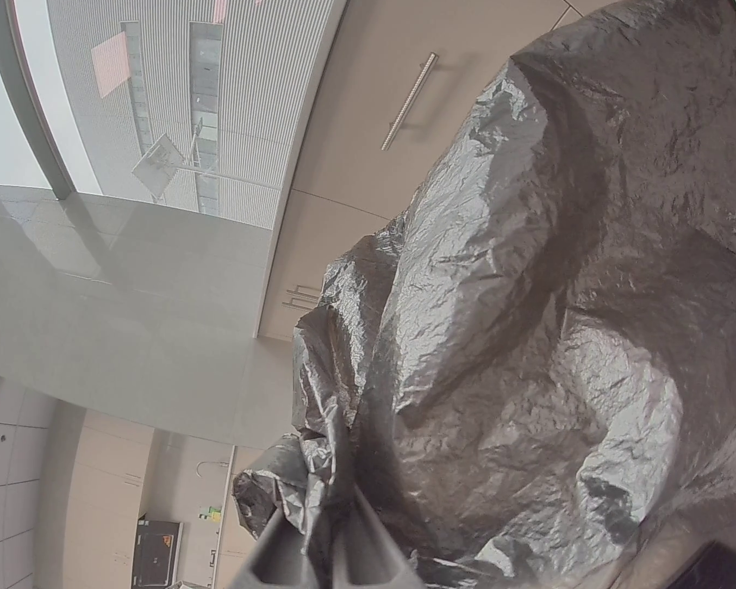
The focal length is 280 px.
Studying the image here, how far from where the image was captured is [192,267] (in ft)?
3.603

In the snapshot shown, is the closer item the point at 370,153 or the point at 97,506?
the point at 370,153

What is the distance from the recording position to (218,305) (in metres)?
1.085

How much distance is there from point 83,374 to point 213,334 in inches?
21.64

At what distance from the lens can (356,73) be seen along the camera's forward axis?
0.318m

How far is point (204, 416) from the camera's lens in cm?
85.5

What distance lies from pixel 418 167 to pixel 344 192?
0.134 m

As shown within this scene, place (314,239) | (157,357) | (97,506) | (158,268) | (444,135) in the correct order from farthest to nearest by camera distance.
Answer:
(97,506), (158,268), (157,357), (314,239), (444,135)

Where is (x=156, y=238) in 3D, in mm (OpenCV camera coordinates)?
(-952, -287, 1068)

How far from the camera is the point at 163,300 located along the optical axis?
3.180 feet

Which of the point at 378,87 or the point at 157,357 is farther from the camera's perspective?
the point at 157,357

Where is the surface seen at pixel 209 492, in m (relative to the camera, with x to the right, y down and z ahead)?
(-1.364, 1.748, 1.861)

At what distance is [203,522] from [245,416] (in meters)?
1.946

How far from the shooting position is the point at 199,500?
179.1 centimetres

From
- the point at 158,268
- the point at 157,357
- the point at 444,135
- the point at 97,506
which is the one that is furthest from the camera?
the point at 97,506

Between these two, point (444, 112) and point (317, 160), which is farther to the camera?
point (317, 160)

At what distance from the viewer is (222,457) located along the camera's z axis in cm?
207.2

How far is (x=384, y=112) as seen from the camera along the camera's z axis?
0.366 meters

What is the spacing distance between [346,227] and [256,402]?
2.574ft

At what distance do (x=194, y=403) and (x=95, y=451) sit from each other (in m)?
1.901

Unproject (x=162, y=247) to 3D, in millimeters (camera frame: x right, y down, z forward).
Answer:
(-915, -241, 1065)

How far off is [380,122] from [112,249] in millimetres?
1275

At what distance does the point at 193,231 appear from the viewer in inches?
46.12
